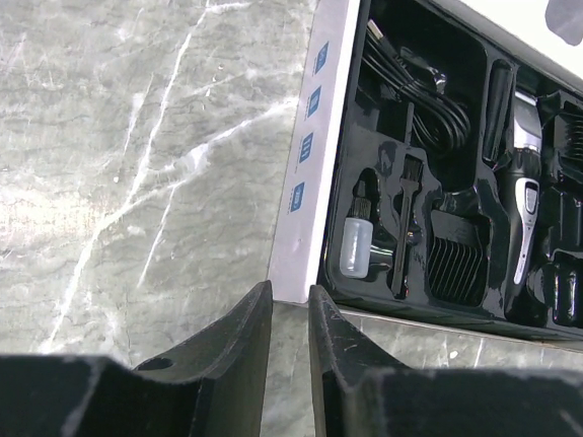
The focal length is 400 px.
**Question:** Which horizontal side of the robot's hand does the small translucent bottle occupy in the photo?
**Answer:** right

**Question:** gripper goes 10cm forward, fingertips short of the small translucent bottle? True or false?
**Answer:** false

